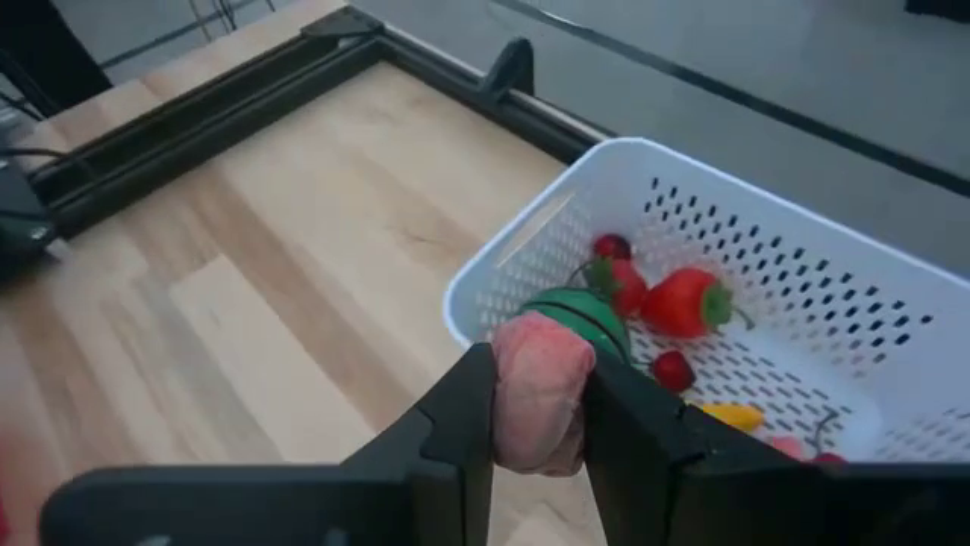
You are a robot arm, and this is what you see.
- How deep is the white basket located at (854, 349) relative to the fingertips, in the gripper's pointing direction? Reply in plain English.
- 12.5 cm.
- From the tips of the fingers, how far is it to the red cherry located at (672, 370)? Reply in plain English.
- My estimate: 17.2 cm.
- Is the white basket located at (854, 349) rightward of where the gripper currently is? (Y/N)
- Y
